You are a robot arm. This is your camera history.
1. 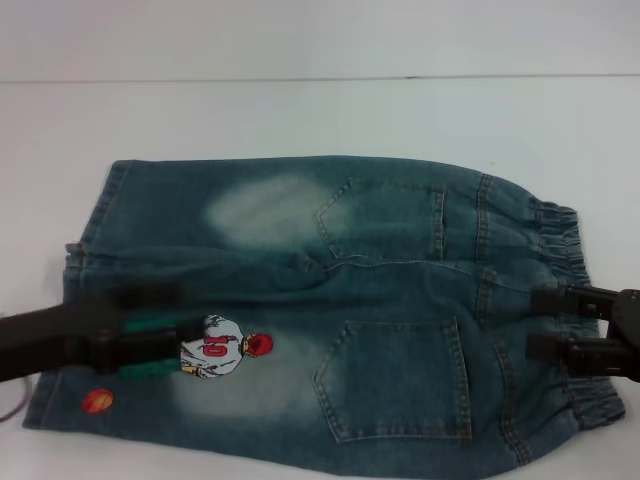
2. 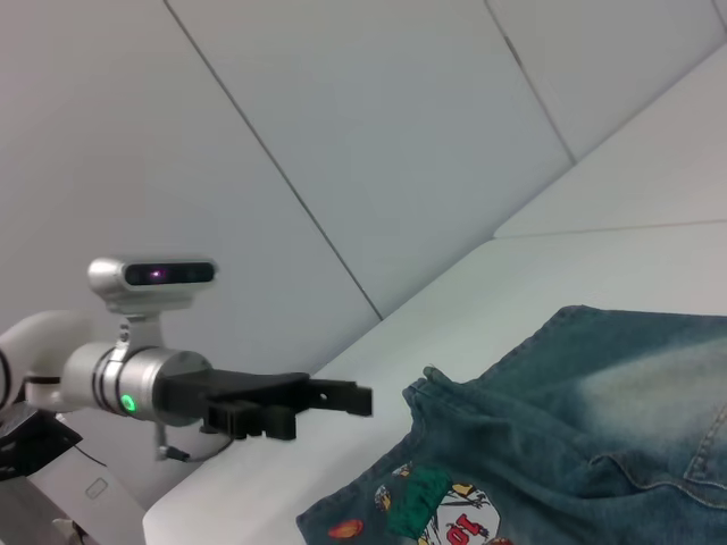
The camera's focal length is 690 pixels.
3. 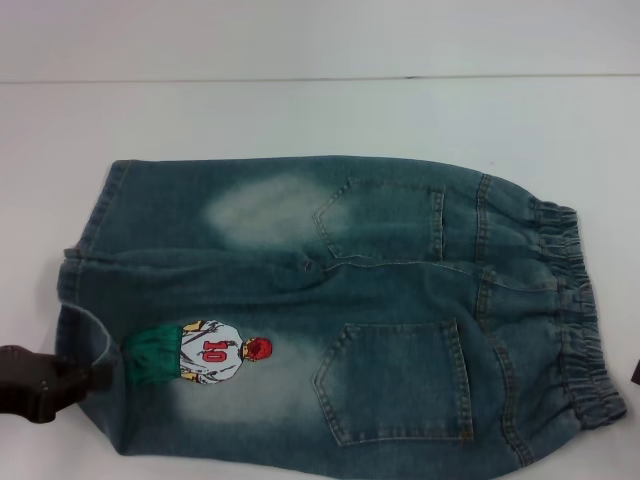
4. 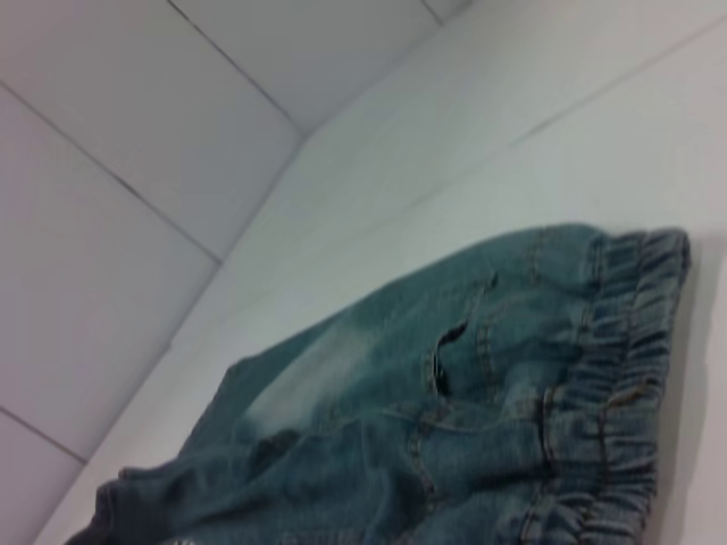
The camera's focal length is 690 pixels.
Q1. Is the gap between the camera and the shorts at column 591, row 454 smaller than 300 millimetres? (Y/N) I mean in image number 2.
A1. N

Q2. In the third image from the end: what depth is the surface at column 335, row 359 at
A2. Around 948 millimetres

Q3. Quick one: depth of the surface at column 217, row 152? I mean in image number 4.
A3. Around 1220 millimetres

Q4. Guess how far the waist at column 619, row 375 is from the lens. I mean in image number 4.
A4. Around 304 millimetres

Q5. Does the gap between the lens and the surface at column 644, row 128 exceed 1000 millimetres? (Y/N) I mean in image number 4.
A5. N

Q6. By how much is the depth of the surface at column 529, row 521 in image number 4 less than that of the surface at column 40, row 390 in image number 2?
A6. 279 millimetres

